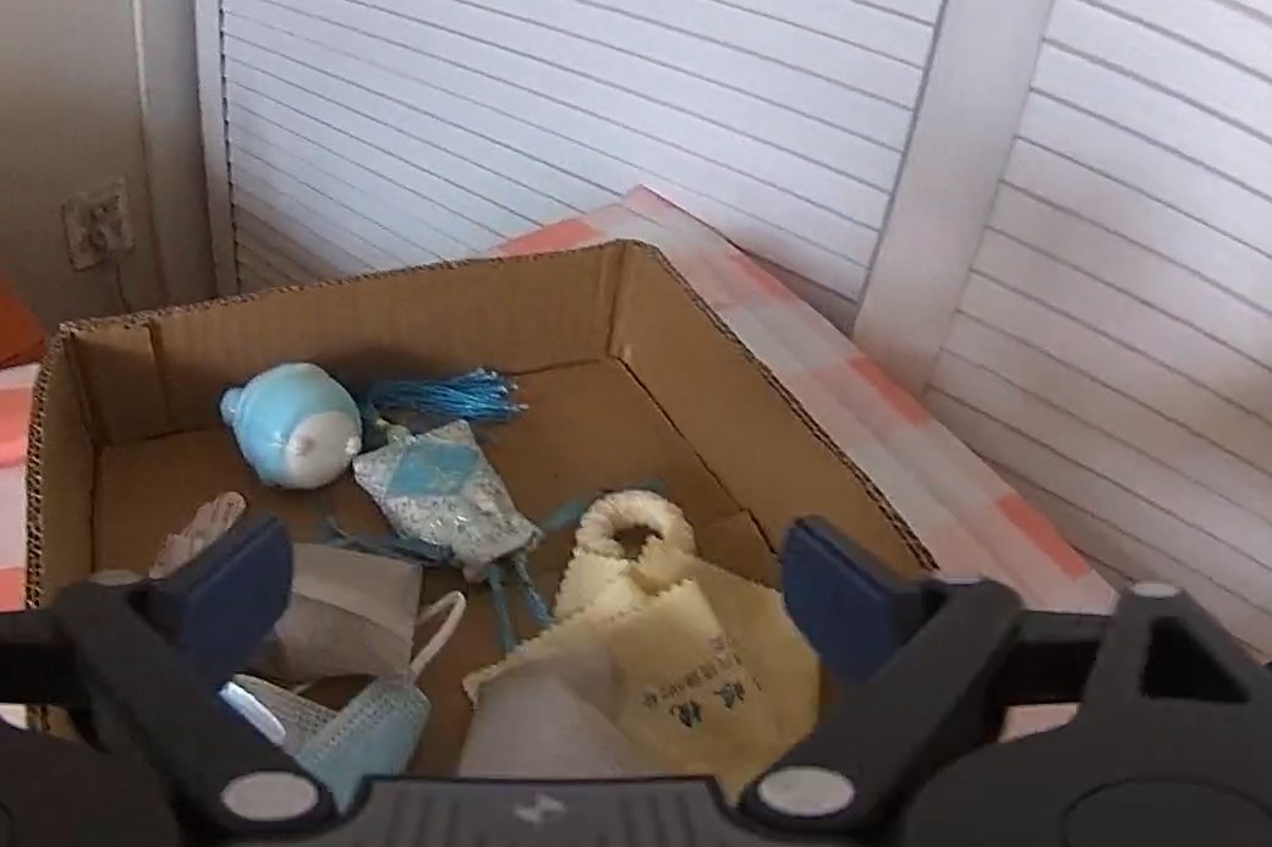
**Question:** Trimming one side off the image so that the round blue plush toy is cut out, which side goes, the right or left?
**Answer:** Left

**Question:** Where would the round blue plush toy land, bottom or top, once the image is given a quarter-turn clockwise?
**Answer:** Top

